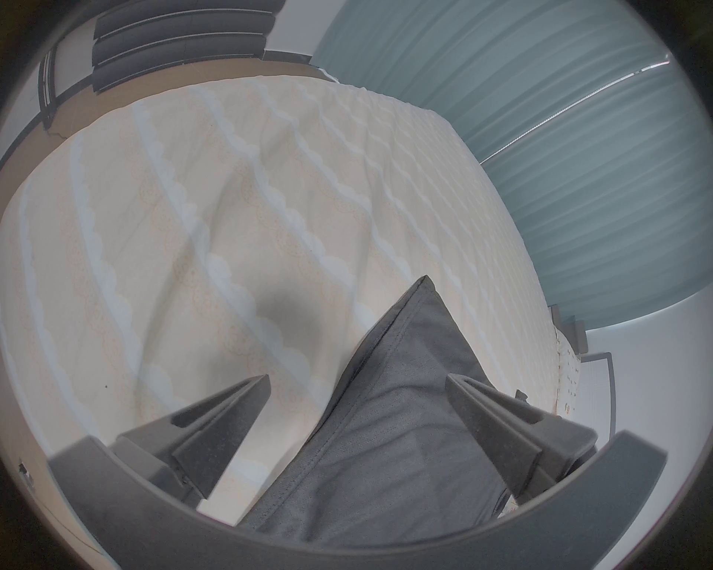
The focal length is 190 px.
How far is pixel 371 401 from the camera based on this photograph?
0.14 meters

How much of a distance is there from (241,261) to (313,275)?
0.187 feet

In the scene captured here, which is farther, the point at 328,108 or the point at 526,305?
the point at 526,305

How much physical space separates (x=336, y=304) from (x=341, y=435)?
0.335 feet

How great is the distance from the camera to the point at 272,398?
0.11 m

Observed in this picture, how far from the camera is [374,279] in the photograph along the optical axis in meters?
0.19

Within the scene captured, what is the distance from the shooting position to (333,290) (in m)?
0.16

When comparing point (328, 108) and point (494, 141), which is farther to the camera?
point (494, 141)

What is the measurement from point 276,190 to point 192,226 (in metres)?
0.08

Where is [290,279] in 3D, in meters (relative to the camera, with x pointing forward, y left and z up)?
(0.144, 0.050, 0.004)

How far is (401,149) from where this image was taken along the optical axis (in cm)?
31.7

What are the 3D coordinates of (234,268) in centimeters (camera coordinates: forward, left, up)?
(12.3, 8.6, 1.2)

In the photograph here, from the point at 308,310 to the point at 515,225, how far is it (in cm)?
117.4

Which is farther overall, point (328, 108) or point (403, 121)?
point (403, 121)

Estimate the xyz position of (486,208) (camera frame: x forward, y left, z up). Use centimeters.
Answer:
(52.3, -42.1, 24.8)

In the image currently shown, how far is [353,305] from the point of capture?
0.540ft

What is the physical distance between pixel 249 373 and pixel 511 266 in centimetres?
71.3

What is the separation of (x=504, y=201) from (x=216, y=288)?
1567mm

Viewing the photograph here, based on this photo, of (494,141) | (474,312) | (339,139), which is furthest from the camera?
(494,141)

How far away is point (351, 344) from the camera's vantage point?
0.15m

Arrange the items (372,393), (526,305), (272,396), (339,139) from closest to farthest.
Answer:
(272,396), (372,393), (339,139), (526,305)

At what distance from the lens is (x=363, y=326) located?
0.17 m

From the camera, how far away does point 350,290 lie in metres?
0.17
